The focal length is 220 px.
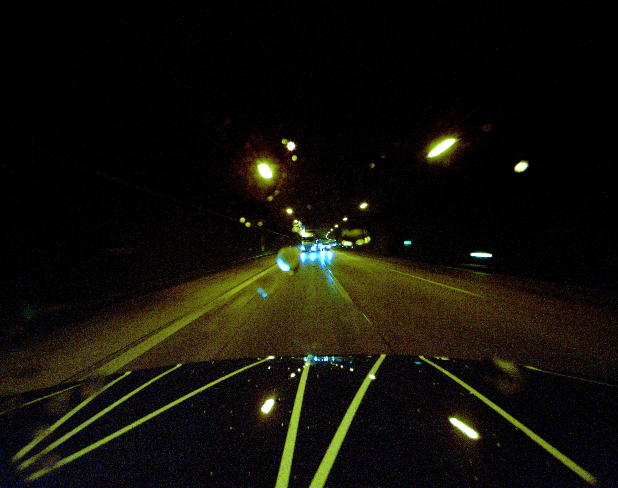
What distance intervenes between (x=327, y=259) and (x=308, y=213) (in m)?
8.79

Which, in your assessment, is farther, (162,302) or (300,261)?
(300,261)

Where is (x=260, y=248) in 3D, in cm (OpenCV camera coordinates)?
(-628, 31, 2720)

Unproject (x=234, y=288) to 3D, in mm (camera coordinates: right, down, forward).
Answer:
(-2993, 1638, 8536)

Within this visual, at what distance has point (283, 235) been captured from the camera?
46.2m

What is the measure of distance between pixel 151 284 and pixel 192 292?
7.03 ft

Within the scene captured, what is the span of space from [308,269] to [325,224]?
2374 cm

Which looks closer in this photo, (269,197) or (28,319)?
(28,319)

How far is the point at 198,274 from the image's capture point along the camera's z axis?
11693 millimetres

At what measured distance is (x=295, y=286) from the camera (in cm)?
850

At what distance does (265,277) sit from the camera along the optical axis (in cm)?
1092

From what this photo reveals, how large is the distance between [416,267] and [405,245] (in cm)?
794

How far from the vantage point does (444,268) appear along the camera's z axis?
13545 mm

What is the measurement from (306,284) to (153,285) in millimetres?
6088

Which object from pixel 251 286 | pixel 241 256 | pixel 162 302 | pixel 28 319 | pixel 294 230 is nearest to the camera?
pixel 28 319

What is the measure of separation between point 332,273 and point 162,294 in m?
7.95

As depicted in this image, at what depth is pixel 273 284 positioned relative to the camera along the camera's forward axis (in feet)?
29.8

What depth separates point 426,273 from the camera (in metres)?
11.6

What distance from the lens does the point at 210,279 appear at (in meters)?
11.0

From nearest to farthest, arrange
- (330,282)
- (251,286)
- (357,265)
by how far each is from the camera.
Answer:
(251,286) < (330,282) < (357,265)

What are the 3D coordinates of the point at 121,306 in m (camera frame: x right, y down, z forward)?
(-5.34, 1.70, 6.16)

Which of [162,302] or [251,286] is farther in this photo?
[251,286]

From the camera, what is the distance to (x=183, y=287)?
354 inches
